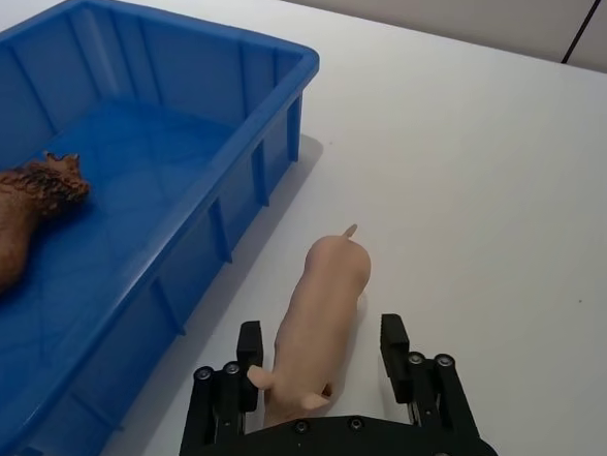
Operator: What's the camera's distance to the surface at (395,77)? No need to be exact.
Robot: The surface at (395,77) appears at a camera distance of 14 inches.
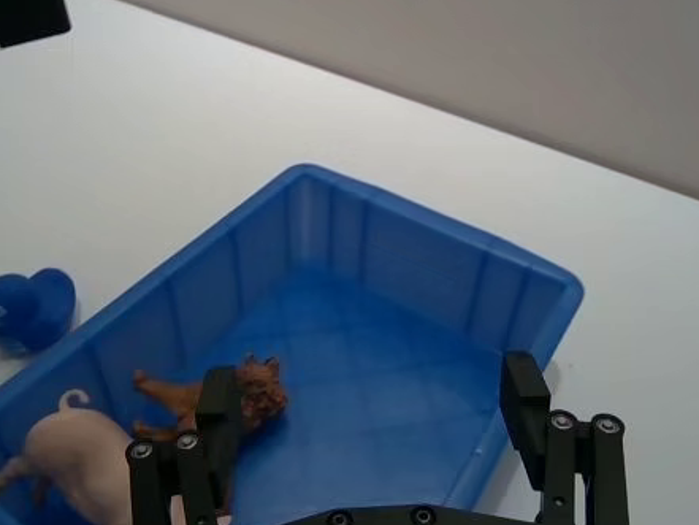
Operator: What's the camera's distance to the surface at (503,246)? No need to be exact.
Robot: The surface at (503,246) appears at a camera distance of 13 inches.
